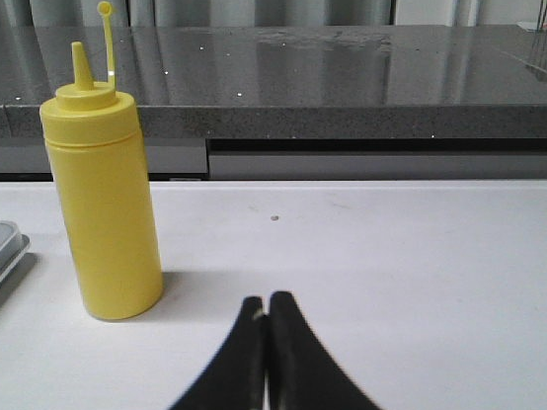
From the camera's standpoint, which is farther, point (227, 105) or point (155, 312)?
point (227, 105)

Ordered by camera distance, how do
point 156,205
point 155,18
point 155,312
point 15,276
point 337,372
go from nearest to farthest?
point 337,372 → point 155,312 → point 15,276 → point 156,205 → point 155,18

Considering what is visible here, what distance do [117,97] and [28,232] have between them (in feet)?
0.79

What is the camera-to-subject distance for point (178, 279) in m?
0.42

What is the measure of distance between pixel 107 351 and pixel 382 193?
345 mm

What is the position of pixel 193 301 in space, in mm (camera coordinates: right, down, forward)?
(-65, 78, 393)

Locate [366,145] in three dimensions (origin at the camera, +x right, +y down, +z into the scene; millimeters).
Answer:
(115, -73, 598)

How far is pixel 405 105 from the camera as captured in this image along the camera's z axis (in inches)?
21.54

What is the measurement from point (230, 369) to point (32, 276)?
40.3 centimetres

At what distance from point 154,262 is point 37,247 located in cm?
16.3

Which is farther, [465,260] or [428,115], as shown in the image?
[428,115]

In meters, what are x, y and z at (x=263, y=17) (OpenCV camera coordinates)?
(-0.024, -0.426, 1.103)

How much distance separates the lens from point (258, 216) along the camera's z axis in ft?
1.70

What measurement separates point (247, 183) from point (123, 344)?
0.915 feet

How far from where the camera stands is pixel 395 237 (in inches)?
18.83

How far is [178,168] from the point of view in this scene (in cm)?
60.2

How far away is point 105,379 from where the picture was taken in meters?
0.33

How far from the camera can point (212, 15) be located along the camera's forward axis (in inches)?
44.33

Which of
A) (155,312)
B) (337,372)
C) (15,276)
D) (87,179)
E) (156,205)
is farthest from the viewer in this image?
(156,205)

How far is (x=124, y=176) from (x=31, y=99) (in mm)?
326

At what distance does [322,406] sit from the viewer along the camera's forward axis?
0.07m

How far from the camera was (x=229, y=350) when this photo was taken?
86 mm
